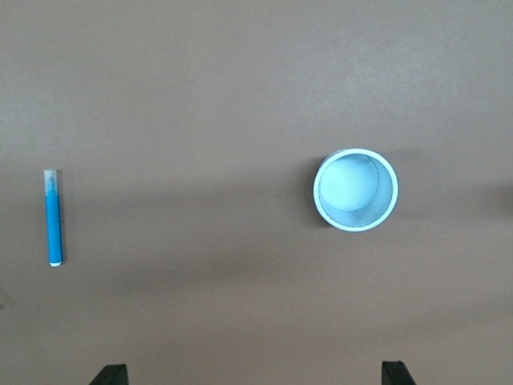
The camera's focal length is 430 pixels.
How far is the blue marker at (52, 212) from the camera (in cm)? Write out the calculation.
True size ≈ 12.9 cm
Edge pixels: (50, 169), (56, 265)
Size in pixels = √((56 - 50)² + (265 - 169)²) = 96 px
Depth = focal length · true size / size in pixels = 430 · 12.9 / 96 = 57.8 cm
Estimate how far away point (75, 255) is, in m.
0.589
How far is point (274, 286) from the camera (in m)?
0.587
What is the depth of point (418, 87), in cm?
52.8
